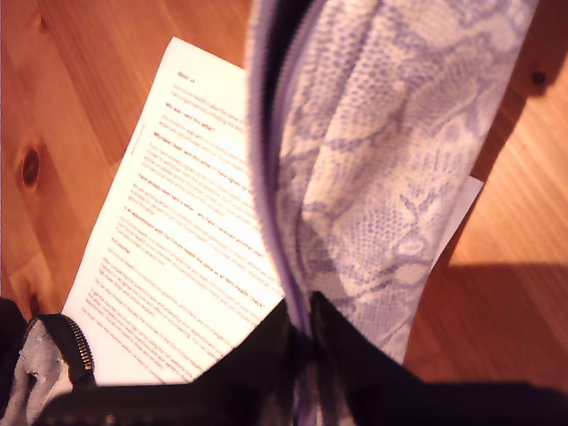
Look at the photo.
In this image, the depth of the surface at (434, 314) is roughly 0.200 m.
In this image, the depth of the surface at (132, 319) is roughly 0.278 m.
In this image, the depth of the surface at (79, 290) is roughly 0.299 m.
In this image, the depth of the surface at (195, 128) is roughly 0.256 m.
